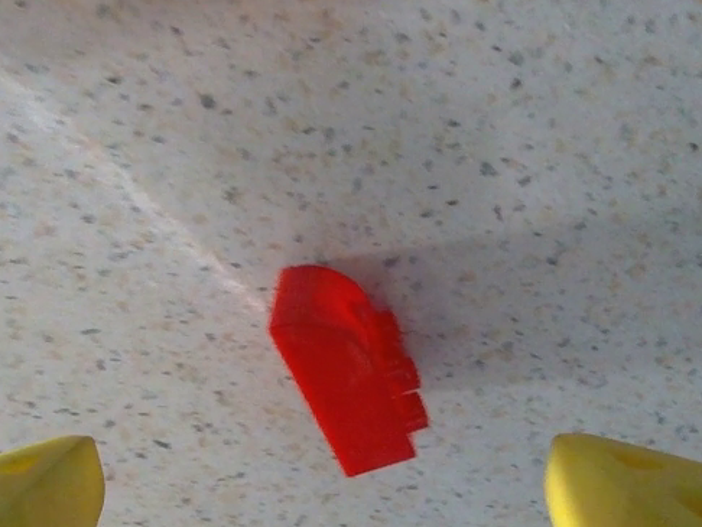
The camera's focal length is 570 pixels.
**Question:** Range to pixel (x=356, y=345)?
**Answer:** 5.1 in

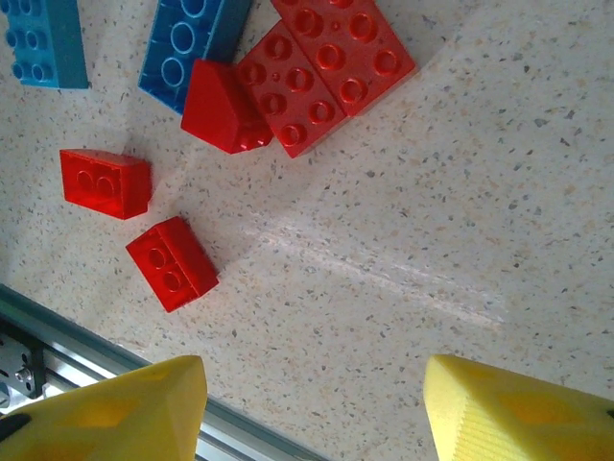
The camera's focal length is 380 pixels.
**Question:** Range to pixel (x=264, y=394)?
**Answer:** 9.9 in

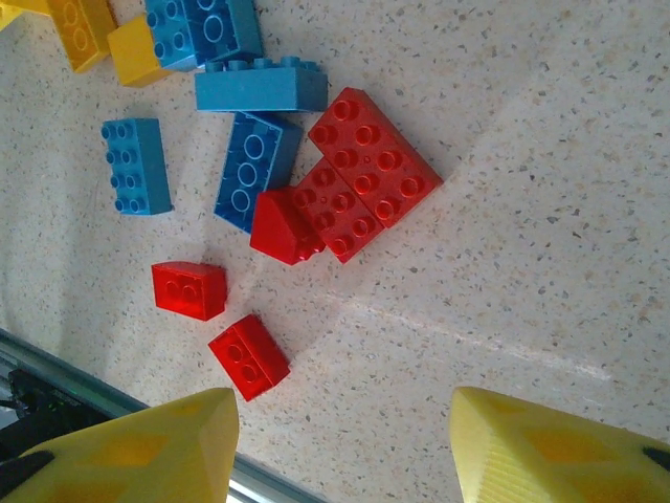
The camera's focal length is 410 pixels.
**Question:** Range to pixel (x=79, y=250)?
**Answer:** 14.1 in

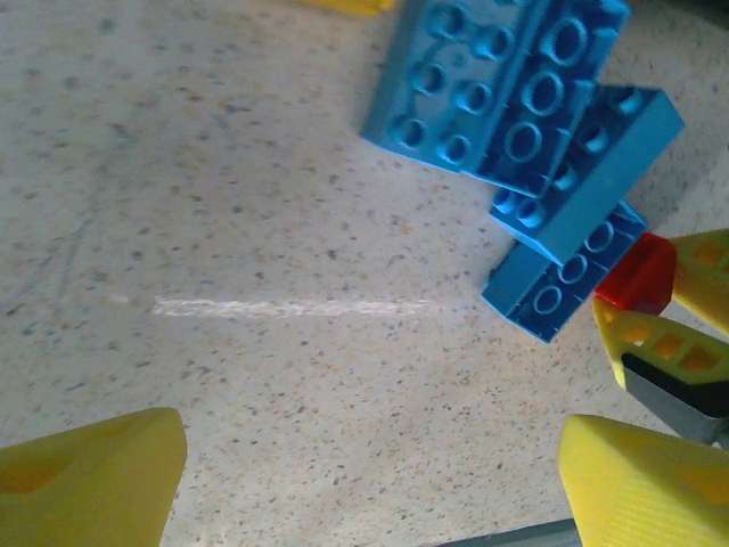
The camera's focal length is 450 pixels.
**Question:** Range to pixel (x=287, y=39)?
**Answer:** 5.2 in

